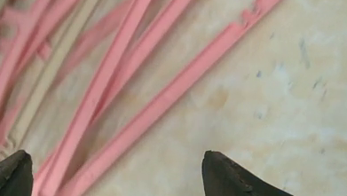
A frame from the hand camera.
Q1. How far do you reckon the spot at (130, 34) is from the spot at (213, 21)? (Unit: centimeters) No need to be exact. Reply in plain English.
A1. About 7 centimetres, straight-line.

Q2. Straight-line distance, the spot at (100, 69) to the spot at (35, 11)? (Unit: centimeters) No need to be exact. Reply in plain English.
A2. Best guess: 10 centimetres.

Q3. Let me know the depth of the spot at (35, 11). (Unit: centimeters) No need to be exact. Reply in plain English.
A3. The camera is 36 centimetres from the spot at (35, 11).

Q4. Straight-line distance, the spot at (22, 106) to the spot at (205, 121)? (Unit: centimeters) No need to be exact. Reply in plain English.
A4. The distance is about 16 centimetres.

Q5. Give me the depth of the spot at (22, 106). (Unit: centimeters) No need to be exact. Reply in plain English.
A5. Around 33 centimetres.

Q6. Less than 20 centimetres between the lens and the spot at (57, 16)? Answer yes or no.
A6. No.

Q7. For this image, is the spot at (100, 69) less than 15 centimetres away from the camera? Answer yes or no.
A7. No.

